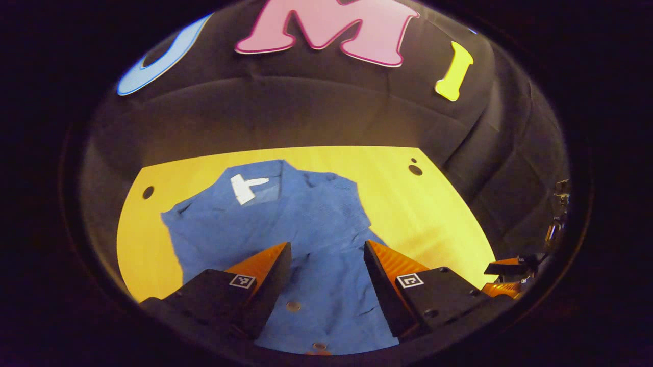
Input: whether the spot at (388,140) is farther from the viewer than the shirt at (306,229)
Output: Yes
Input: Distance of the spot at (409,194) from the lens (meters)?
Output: It's about 0.382 m away.
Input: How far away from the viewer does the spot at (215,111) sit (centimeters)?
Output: Approximately 27.0 cm.
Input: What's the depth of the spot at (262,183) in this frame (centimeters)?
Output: Close to 33.8 cm.
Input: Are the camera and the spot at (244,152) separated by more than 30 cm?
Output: Yes
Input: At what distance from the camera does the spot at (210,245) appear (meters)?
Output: I'd say 0.226 m.
